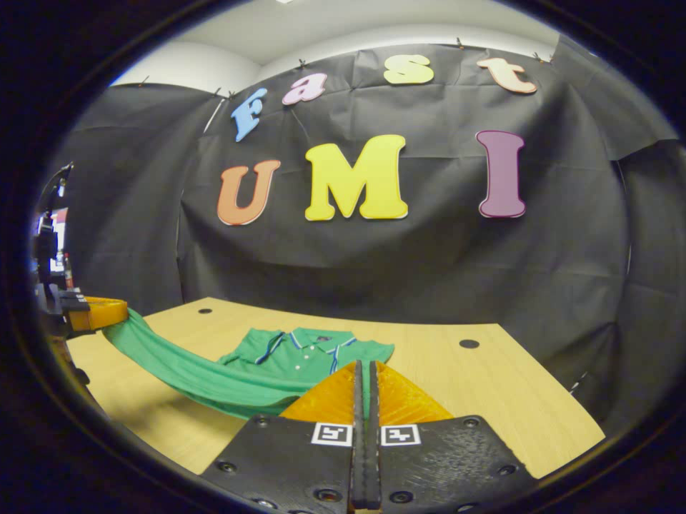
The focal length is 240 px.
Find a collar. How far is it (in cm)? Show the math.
Location: (324, 340)
Opposite edges: (290, 338), (352, 343)
Size in the image = √((352 - 290)² + (343 - 338)²) = 62 px
True size ≈ 14.3 cm
Distance from the camera = focal length × true size / size in the image = 240 × 14.3 / 62 = 55.4 cm
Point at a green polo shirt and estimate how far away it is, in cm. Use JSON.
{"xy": [286, 372], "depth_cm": 38.7}
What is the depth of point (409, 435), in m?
0.063
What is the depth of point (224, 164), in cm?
77.3
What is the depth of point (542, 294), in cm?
57.4
